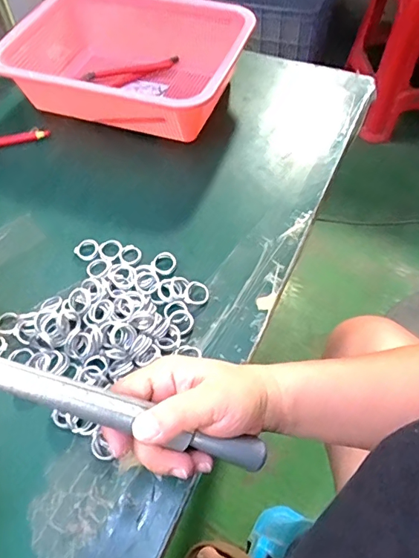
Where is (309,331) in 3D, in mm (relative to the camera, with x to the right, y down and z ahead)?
(270, 141, 1236)

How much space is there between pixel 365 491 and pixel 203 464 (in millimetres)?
104

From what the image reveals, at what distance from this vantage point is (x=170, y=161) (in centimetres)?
50.8

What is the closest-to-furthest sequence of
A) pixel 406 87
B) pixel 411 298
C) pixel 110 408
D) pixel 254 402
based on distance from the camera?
pixel 110 408 < pixel 254 402 < pixel 411 298 < pixel 406 87

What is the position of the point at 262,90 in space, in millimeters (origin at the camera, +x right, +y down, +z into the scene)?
(67, -237, 577)

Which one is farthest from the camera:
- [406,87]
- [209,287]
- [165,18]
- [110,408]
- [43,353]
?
[406,87]

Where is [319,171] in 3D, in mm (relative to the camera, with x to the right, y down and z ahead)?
(118, -116, 492)

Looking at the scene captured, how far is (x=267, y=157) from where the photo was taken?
1.696 feet

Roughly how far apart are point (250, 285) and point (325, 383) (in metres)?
0.123

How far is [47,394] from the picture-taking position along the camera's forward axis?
0.256 m

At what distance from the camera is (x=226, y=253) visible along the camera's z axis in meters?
0.438

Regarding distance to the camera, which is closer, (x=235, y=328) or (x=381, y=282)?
(x=235, y=328)

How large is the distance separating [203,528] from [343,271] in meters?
0.723

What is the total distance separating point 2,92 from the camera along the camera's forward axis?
0.590 meters

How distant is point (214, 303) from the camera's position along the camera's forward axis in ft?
1.329

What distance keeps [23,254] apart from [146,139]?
18.7cm

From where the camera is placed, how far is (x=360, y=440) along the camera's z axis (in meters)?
0.333

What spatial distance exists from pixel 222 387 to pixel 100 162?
0.321m

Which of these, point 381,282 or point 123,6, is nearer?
point 123,6

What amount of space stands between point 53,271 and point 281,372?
0.792 feet

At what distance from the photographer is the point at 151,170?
49.5cm

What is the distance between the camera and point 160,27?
0.578m

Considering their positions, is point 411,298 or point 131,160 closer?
point 131,160
